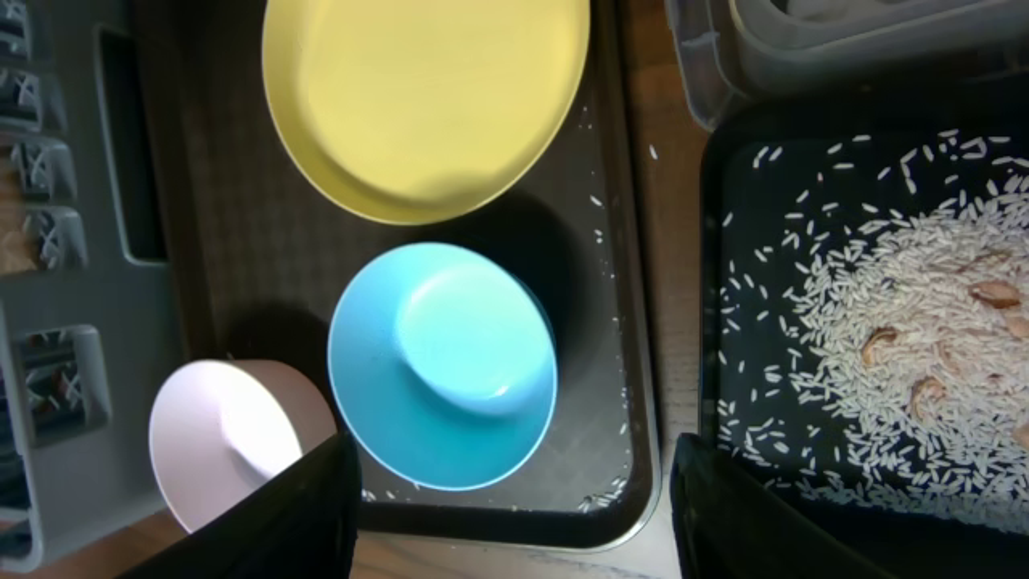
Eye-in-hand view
1. How wide does the light blue bowl at (441, 343) measure (cm)?
11.8
2. Work out how far the white bowl at (241, 417) is from the camera's viewpoint. I need it in cm.
34.4
3. Looking at this photo, what's the depth of the light blue bowl at (441, 343) (cm)?
29.3
